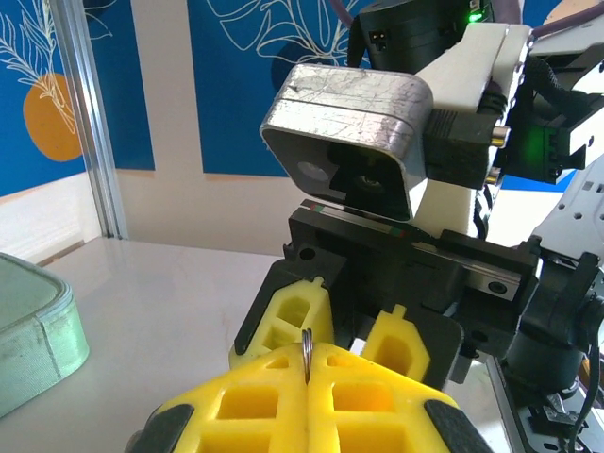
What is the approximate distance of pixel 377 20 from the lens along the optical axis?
6.19 inches

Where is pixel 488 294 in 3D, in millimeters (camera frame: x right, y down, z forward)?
(68, 25, 134)

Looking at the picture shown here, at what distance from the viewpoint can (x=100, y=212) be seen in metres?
0.809

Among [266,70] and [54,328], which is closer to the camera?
[54,328]

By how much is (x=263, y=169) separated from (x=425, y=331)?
629 mm

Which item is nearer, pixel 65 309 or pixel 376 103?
pixel 376 103

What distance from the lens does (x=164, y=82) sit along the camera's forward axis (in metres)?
0.708

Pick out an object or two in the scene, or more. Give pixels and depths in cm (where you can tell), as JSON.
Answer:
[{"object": "thin wire split ring", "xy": [307, 347]}, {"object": "mint-green rounded case", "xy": [28, 330], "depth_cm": 35.7}]

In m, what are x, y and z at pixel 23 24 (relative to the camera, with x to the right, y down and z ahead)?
(-0.473, -0.342, 0.623)

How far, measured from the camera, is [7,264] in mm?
457

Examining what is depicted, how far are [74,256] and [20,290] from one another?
0.307 m

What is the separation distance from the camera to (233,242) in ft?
2.586

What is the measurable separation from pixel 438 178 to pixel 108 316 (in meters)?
0.525

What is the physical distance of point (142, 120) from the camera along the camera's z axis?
0.745 metres

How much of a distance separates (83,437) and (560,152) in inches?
16.88

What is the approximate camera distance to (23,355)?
356 mm

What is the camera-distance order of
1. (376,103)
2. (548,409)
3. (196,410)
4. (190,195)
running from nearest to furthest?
(196,410), (376,103), (548,409), (190,195)

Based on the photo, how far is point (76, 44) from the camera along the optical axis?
0.697 meters
